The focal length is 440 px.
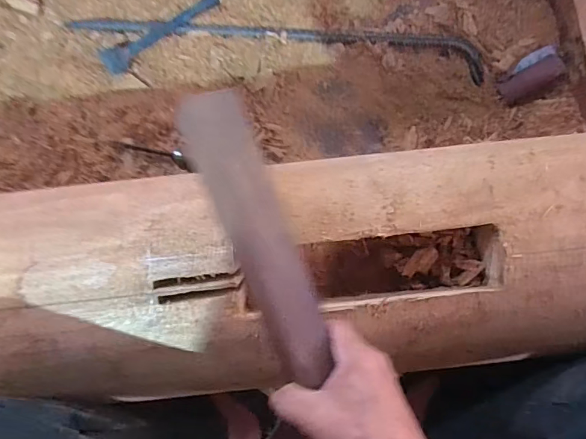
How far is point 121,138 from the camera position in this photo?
0.802m

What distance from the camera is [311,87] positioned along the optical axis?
0.820 metres

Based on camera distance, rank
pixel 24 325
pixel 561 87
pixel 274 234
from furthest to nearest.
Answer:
pixel 561 87 > pixel 24 325 > pixel 274 234

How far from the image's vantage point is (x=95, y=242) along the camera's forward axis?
44.2 centimetres

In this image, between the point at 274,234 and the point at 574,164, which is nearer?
the point at 274,234

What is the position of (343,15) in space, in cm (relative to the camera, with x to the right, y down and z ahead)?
(9.5, -38.1, 82.7)

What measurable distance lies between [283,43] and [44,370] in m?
0.645

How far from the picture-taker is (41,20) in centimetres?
83.5

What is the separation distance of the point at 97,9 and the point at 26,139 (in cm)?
28.0

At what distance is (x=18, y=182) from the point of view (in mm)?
811

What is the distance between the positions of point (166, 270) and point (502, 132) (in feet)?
2.125

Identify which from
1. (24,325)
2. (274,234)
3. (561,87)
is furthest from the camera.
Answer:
(561,87)

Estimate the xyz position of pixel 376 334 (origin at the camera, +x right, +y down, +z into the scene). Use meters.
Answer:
(0.083, 0.115, 0.440)

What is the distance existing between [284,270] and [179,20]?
0.637 metres

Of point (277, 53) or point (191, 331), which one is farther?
point (277, 53)

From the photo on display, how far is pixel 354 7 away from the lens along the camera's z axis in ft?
2.728

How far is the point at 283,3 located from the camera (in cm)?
82.6

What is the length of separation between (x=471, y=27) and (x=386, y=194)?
0.536m

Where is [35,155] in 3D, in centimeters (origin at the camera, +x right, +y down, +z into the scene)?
(-46.9, -11.7, 80.5)

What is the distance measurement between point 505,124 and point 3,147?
2.985 feet

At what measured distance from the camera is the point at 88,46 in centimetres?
82.1

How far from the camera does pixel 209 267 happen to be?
431 mm

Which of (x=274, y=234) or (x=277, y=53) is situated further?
(x=277, y=53)
